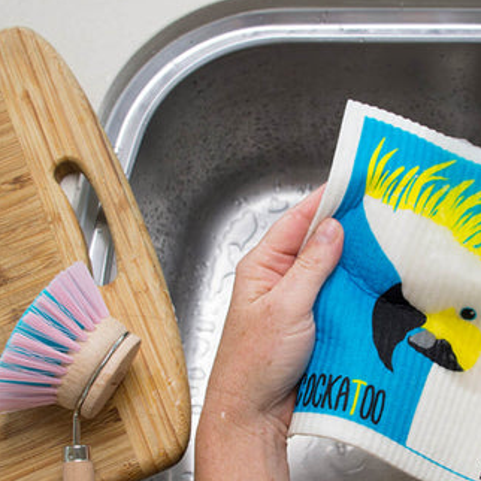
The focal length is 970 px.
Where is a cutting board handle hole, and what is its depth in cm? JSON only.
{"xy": [88, 218], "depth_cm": 57.6}
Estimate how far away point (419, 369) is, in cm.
54.1
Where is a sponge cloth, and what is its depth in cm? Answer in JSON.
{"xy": [450, 302], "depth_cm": 54.8}
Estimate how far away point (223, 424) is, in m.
0.547
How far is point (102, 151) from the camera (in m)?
0.568
